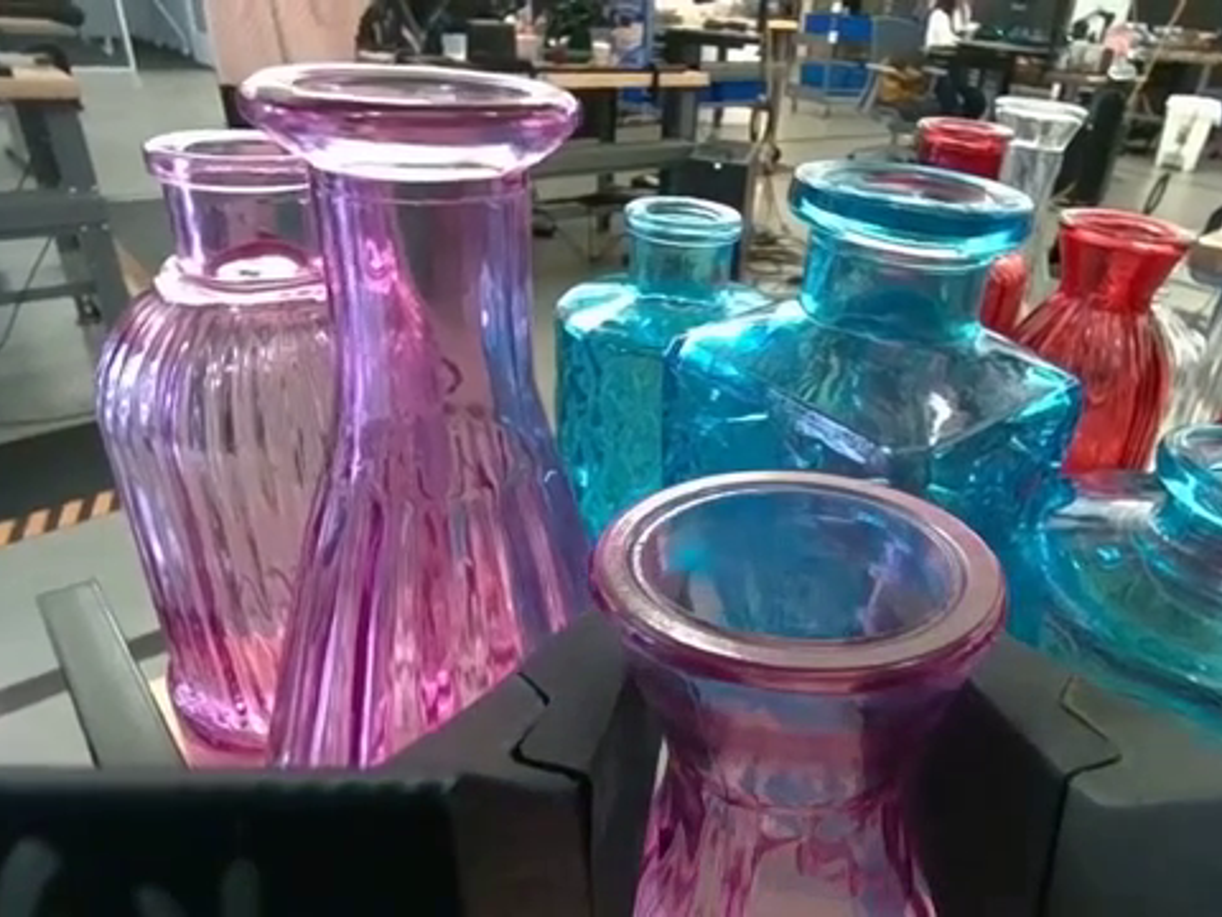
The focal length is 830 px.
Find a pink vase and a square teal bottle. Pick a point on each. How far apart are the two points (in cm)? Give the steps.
Pink vase: pixel (441, 576), depth ≈ 10.6 cm
Square teal bottle: pixel (856, 383), depth ≈ 15.0 cm
Difference across the image ≈ 6.8 cm
Depth difference = 15.0 − 10.6 = 4.4 cm
Total distance = √(difference across the image² + depth difference²) = √(6.8² + 4.4²) = 8.1 cm
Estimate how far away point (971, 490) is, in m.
0.148
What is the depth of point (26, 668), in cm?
147.4
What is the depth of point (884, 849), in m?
0.083
